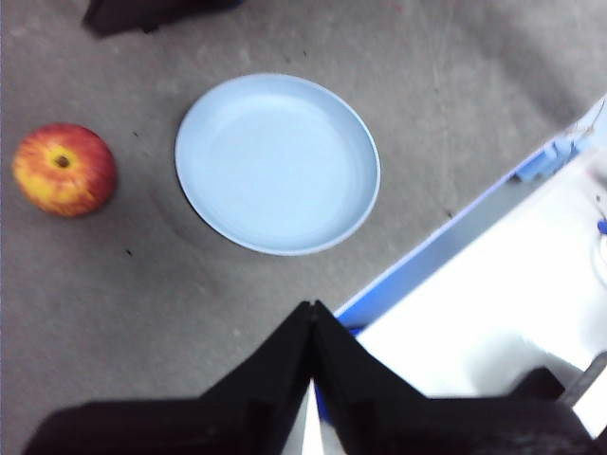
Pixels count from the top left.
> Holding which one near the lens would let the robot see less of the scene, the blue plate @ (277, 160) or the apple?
The blue plate.
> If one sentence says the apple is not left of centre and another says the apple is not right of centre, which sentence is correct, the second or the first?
The second.
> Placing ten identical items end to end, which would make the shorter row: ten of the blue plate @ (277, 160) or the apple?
The apple.
